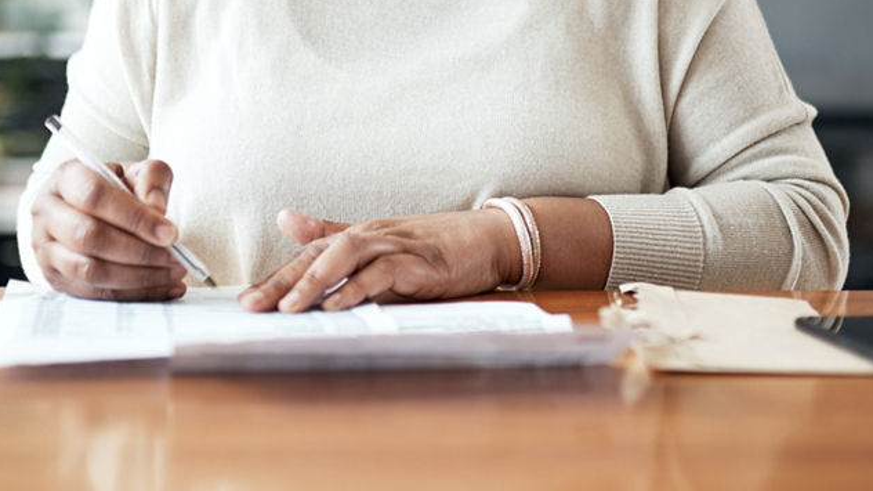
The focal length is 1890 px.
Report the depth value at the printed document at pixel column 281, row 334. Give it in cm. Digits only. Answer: 88.4
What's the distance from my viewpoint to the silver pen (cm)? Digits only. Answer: 106.6
